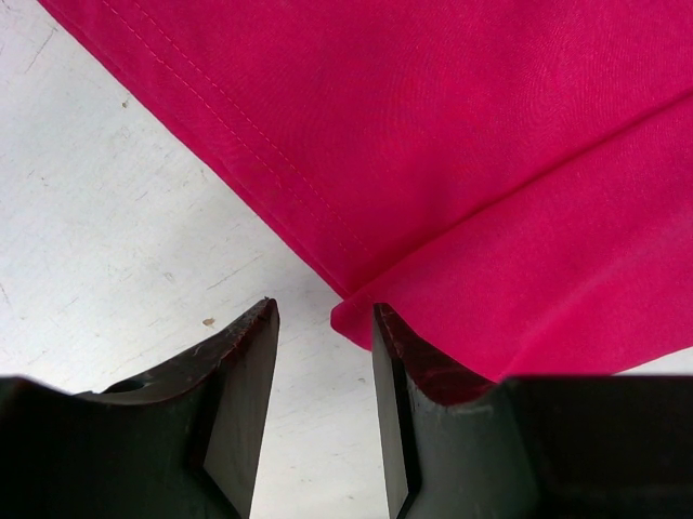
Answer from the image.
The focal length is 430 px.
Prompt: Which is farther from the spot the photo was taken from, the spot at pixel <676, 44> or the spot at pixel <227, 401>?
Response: The spot at pixel <676, 44>

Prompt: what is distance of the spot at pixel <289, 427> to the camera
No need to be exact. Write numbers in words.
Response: Ten inches

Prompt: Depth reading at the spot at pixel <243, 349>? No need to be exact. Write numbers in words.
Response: Four inches

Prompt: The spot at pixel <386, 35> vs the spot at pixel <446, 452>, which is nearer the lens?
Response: The spot at pixel <446, 452>

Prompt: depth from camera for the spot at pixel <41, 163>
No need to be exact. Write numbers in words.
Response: Seven inches

